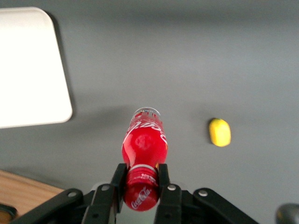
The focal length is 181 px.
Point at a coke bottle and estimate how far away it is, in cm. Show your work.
Pixel: (144, 144)
Opposite edges: (123, 159), (165, 159)
Apparent span = 165 - 123 = 42 px
Actual span ≈ 4.2 cm
Distance from the camera = focal length * actual span / apparent span = 181 * 4.2 / 42 = 18.1 cm
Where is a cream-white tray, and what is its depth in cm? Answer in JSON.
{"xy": [29, 70], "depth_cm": 42.6}
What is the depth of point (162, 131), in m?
0.205
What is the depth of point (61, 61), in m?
0.427
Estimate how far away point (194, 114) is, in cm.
49.6
